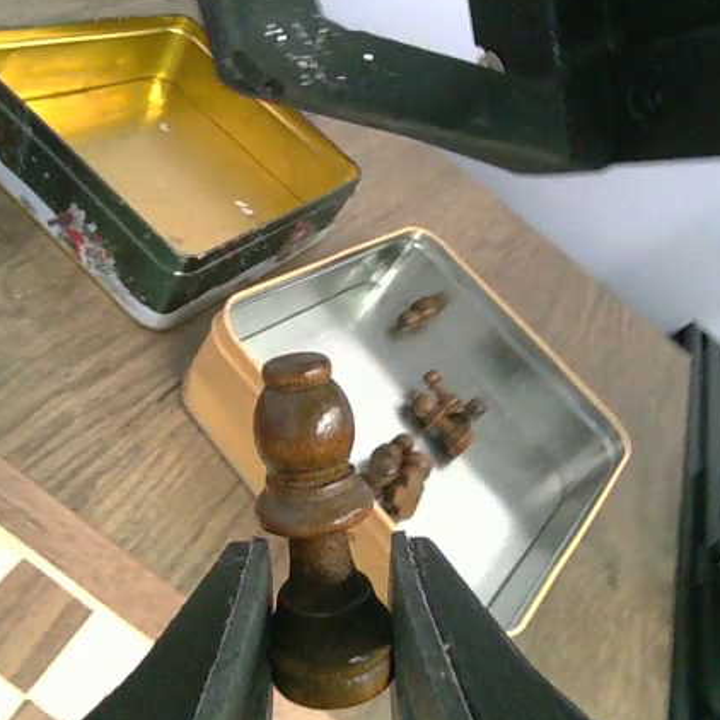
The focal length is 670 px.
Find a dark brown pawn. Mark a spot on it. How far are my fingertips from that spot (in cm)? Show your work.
Where the fingertips would meet: at (331, 580), depth: about 9.5 cm
Dark brown pawn: at (330, 654), depth: about 7.7 cm
Ahead = object depth - fingertip depth = 7.7 - 9.5 = -1.8 cm
Right of the fingertips: about 0.0 cm
Down from the fingertips: about 0.2 cm
Total distance = sqrt(ahead^2 + right^2 + down^2) = sqrt((-1.8)^2 + 0.0^2 + 0.2^2) = 1.8 cm
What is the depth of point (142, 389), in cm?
31.3
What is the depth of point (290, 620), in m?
0.08
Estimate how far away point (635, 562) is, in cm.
40.3
